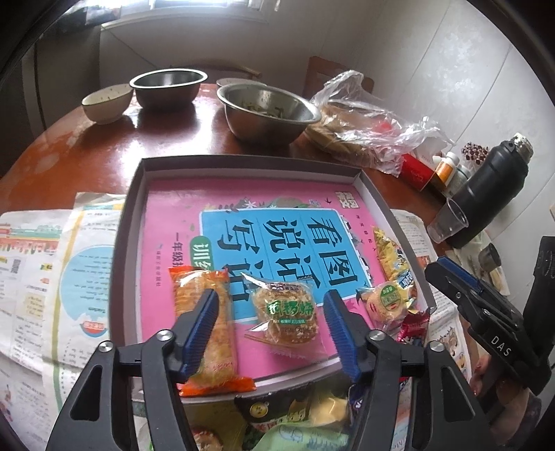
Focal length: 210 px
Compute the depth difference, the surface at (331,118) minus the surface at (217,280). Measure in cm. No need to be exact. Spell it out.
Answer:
Eighteen centimetres
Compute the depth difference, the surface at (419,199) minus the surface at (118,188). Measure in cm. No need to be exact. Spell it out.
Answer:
Nineteen centimetres
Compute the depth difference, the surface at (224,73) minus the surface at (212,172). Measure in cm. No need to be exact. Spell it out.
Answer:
Sixty-five centimetres
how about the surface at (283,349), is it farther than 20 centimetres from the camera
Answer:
No
